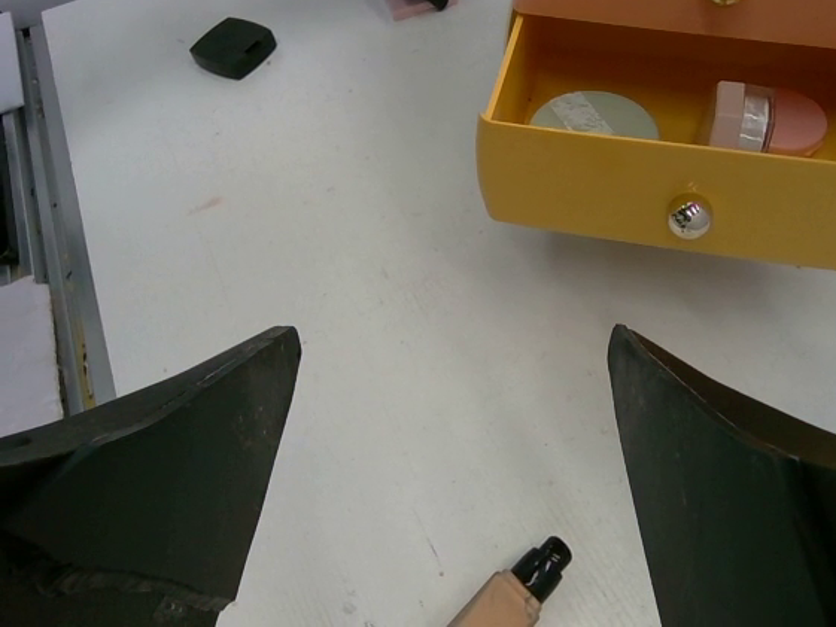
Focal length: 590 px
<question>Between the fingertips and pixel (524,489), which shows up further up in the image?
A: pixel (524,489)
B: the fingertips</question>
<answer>B</answer>
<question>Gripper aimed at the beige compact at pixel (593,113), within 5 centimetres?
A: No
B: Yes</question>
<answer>A</answer>
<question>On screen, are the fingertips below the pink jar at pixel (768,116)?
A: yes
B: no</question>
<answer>A</answer>
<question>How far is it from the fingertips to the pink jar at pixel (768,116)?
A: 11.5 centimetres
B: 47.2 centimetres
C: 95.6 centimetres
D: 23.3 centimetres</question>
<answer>D</answer>
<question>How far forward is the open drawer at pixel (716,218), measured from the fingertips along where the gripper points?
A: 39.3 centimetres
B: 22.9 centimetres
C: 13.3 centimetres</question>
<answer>C</answer>
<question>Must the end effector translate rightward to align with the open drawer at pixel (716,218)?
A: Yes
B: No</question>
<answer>A</answer>
